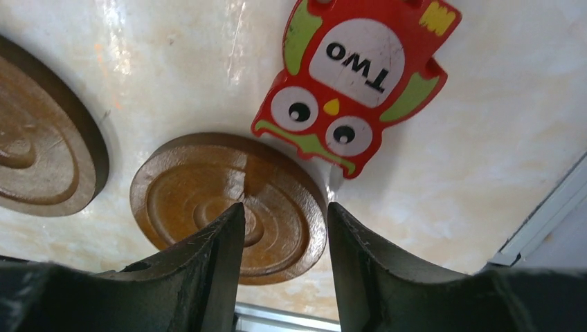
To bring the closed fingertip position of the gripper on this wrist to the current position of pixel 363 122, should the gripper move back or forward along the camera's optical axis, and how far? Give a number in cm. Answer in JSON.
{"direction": "back", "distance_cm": 4.0}

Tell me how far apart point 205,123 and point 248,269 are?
0.326 feet

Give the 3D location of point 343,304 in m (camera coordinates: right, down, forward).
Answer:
(0.017, 0.048, 0.104)

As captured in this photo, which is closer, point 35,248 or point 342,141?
point 342,141

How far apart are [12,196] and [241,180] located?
0.14m

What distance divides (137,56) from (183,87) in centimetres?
2.1

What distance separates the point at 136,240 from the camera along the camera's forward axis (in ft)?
0.66

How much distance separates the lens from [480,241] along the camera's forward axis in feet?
0.53

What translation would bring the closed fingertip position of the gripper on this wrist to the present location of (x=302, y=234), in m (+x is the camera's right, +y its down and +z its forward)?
(0.008, 0.015, 0.013)

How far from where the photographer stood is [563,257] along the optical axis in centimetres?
17.8

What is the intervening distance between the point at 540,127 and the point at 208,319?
0.14 m

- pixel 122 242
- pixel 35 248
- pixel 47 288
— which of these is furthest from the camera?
pixel 35 248

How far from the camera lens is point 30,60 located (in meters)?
0.13

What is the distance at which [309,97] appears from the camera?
10.6 centimetres

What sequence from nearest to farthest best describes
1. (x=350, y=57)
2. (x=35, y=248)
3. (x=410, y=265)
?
(x=410, y=265) → (x=350, y=57) → (x=35, y=248)

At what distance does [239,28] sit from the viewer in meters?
0.11

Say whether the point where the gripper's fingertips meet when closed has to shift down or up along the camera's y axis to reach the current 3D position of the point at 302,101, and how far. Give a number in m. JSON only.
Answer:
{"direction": "up", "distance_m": 0.044}

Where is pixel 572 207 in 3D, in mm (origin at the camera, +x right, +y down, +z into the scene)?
(144, 21, 153)

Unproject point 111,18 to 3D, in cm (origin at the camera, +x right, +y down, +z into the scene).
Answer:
(-7.2, -5.9, 11.6)

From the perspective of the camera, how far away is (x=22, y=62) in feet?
0.41

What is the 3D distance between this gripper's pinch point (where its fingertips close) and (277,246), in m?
0.04

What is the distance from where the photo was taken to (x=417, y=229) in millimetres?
162

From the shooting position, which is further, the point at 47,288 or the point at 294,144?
the point at 294,144

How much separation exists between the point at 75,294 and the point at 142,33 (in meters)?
0.11

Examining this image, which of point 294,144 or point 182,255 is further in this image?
point 294,144

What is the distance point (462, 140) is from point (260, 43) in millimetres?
93

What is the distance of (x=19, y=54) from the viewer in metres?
0.13
